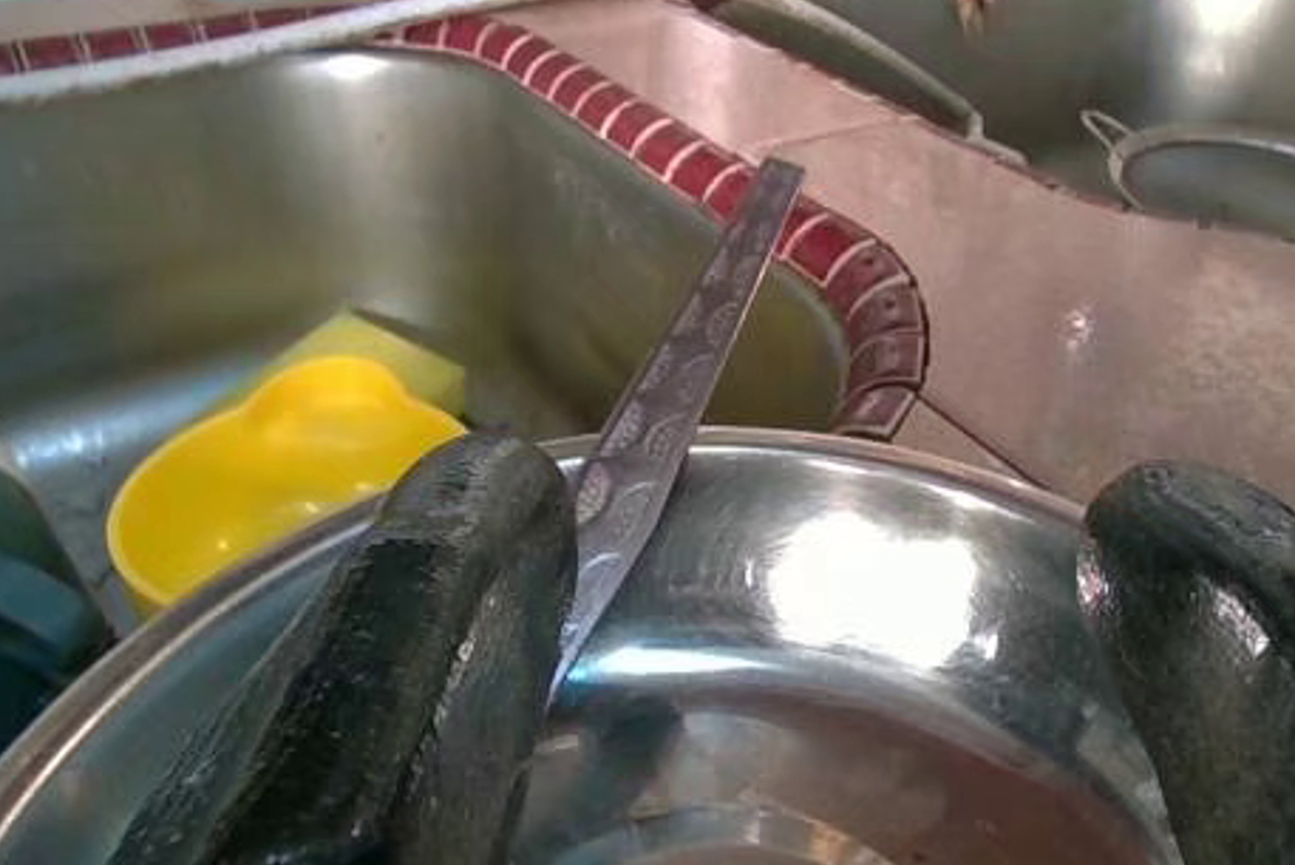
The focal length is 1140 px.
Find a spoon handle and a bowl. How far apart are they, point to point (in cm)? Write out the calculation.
Spoon handle: at (678, 367), depth ≈ 17.0 cm
Bowl: at (797, 614), depth ≈ 16.1 cm
Difference across the image ≈ 3.9 cm
Depth difference = 17.0 - 16.1 = 0.9 cm
Total distance = √(difference across the image² + depth difference²) = √(3.9² + 0.9²) = 4.0 cm
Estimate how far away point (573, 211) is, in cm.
39.4
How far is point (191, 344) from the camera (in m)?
0.455
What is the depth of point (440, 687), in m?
0.067
